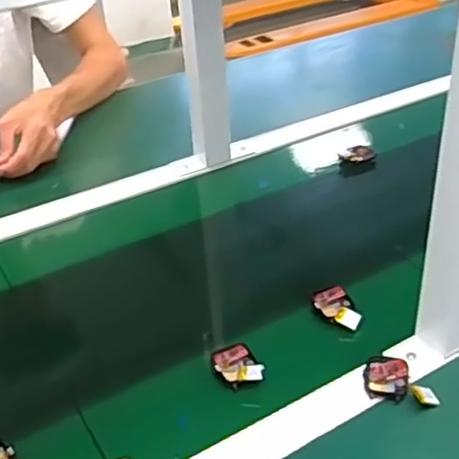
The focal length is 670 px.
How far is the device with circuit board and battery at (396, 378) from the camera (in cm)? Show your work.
Opposite edges: (364, 387), (440, 400)
True size: about 6.7 cm
Size in pixels = sqrt((440 - 364)^2 + (400 - 387)^2) = 77 px
Distance from the camera = focal length * true size / size in pixels = 670 * 6.7 / 77 = 58.3 cm
